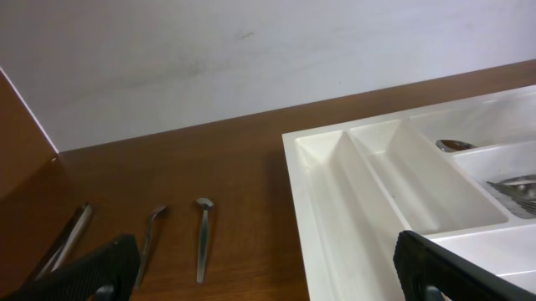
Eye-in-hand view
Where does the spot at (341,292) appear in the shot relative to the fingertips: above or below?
below

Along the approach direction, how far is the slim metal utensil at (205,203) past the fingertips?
245 millimetres

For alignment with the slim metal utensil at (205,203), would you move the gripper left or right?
left

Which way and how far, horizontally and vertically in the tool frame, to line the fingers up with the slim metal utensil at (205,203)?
left by 90 millimetres, then down by 166 millimetres

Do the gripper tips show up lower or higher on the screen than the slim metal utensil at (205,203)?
lower

